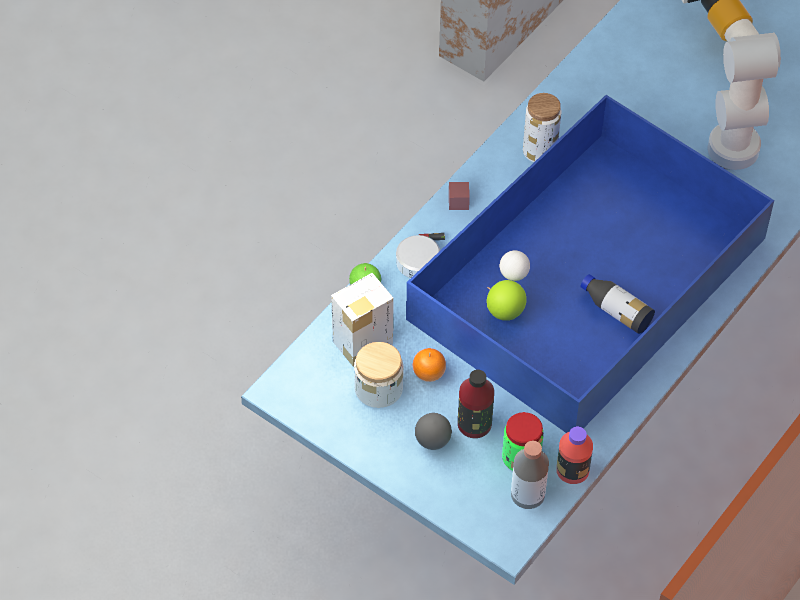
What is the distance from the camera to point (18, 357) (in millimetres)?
4806

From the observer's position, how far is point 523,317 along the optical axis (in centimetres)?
407.1

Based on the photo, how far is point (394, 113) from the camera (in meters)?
5.22

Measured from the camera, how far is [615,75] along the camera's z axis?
4426mm

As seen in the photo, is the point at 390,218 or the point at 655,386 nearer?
the point at 655,386

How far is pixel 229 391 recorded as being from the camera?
4.76 meters

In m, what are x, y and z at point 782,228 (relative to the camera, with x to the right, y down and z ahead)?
(0.741, -0.139, 4.202)

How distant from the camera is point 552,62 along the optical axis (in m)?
5.32

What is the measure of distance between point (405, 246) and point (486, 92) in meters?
1.23

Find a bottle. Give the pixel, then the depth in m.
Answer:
(529, 476), 3.745 m

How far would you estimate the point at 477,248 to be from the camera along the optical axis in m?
4.14

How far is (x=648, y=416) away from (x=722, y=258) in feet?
1.09

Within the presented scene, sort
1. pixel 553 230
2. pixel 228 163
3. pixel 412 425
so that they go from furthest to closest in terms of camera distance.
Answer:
pixel 228 163 → pixel 553 230 → pixel 412 425

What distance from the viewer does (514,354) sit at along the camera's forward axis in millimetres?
4022

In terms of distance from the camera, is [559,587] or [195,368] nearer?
[559,587]

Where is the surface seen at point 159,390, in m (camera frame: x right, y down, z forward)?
(-0.528, 0.199, 4.759)

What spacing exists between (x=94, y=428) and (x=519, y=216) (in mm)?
1111

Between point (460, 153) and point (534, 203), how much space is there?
94.8cm
